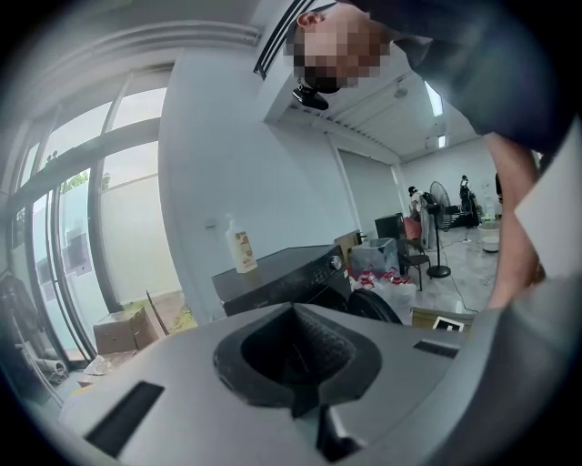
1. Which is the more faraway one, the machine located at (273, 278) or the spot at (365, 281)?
the spot at (365, 281)
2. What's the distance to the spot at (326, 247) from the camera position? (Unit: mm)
736mm
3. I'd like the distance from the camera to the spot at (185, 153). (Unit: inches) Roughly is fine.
39in
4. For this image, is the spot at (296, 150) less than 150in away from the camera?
yes
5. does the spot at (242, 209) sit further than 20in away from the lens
yes
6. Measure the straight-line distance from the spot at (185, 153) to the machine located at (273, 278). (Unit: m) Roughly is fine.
1.43m
